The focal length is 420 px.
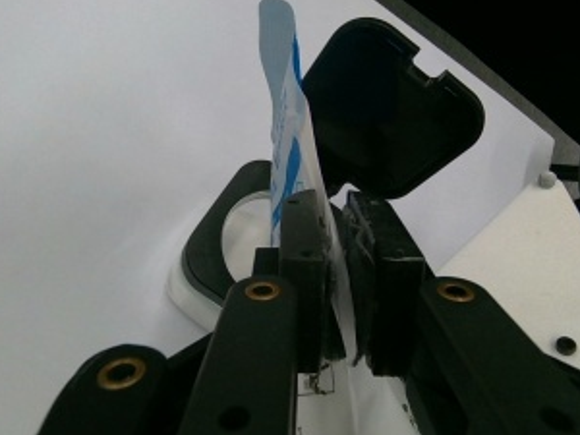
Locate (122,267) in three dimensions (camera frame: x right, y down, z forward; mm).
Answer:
(-98, 30, 244)

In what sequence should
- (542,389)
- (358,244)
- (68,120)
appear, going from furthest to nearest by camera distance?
(68,120)
(358,244)
(542,389)

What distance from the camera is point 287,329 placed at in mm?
65

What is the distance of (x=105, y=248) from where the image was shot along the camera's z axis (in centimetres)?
24.5

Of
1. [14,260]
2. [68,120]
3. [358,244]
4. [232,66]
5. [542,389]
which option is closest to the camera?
[542,389]

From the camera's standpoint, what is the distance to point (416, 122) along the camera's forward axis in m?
0.180

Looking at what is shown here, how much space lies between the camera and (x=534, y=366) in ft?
0.185

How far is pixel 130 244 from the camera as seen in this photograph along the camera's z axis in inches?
9.87

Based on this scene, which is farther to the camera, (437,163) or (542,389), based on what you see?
(437,163)

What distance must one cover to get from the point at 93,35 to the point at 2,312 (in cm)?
19.2

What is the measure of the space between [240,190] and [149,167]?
0.101 m

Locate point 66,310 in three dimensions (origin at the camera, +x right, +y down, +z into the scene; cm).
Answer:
(-12.2, 5.1, 22.6)

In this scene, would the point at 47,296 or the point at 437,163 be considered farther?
the point at 47,296

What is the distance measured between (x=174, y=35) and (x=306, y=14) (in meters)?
0.128

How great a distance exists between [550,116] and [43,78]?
62.7 centimetres

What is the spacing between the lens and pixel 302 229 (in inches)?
3.64

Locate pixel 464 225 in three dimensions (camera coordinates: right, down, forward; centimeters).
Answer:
(15.2, 0.7, 36.4)

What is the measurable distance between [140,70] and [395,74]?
7.84 inches

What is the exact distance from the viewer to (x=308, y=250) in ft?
0.279

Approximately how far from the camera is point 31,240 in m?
0.231

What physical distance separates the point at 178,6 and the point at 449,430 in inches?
13.62

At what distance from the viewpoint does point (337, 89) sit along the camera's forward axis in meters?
0.184
